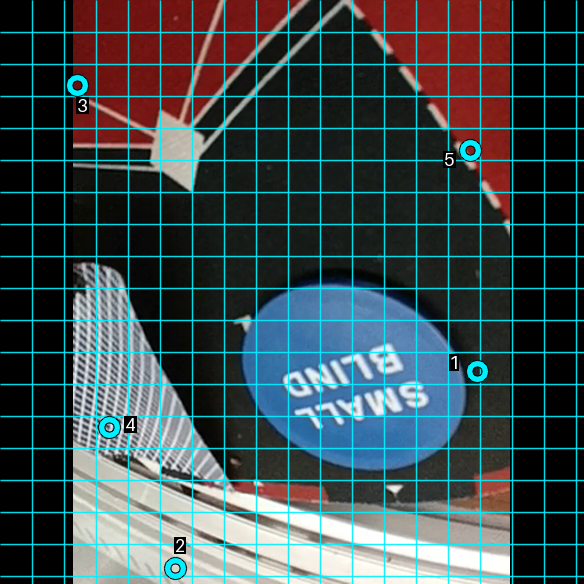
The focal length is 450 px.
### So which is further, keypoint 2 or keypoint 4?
keypoint 2

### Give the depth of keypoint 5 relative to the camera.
65 millimeters

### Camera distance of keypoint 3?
89 millimeters

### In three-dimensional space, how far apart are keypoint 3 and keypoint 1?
108 millimeters

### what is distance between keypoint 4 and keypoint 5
125 millimeters

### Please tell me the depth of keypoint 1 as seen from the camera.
82 millimeters

